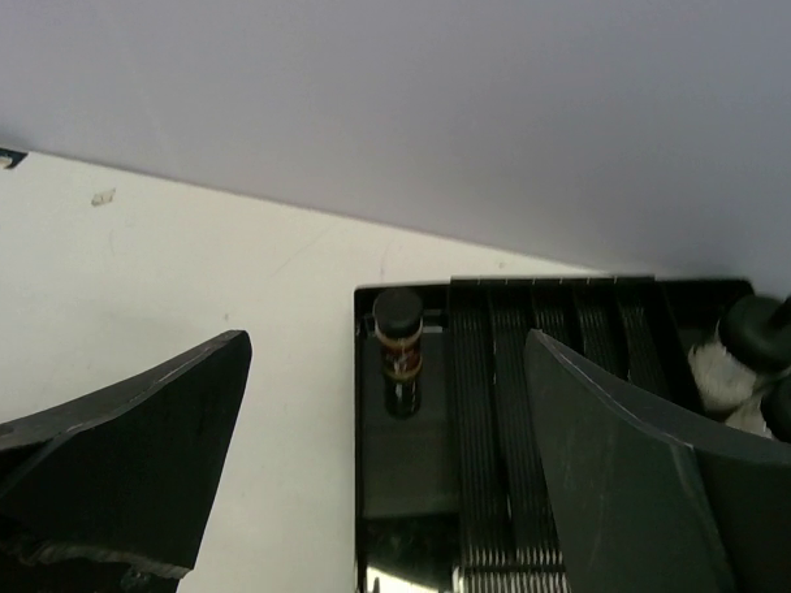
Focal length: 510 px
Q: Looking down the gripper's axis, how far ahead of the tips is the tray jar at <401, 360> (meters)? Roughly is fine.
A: Roughly 0.16 m.
